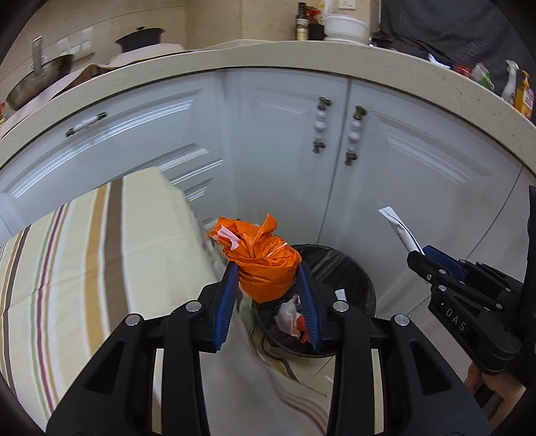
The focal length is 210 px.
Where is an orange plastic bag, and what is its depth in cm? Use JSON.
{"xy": [267, 261], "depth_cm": 11.3}
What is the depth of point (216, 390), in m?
0.11
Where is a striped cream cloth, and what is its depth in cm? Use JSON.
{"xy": [127, 247], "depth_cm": 20.1}
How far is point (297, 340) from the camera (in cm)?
37.4
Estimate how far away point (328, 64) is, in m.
0.28
